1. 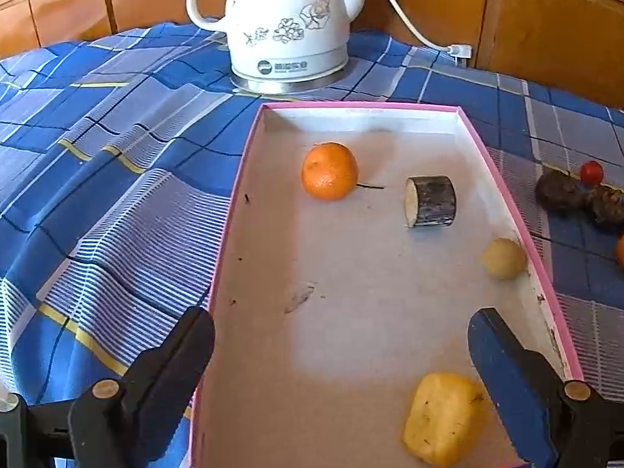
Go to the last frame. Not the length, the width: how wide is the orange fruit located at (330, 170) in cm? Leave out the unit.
4.0
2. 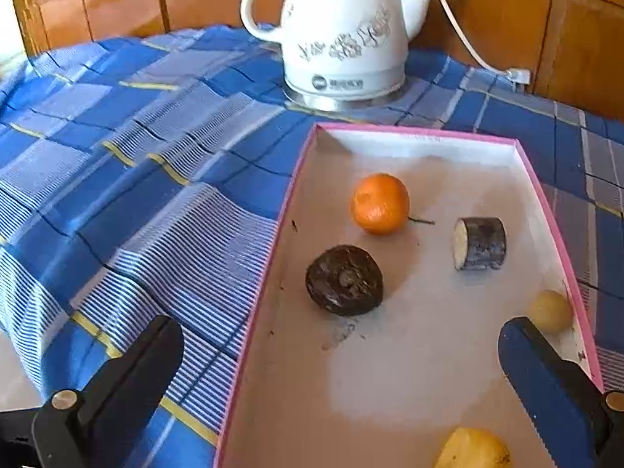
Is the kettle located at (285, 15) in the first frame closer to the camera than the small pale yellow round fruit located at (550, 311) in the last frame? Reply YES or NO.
NO
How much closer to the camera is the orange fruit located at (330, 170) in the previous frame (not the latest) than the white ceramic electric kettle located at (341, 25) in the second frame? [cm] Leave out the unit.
9.7
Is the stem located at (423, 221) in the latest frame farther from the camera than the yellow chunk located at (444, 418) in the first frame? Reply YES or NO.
YES
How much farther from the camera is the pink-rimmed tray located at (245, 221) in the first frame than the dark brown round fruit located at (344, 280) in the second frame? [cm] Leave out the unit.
4.4
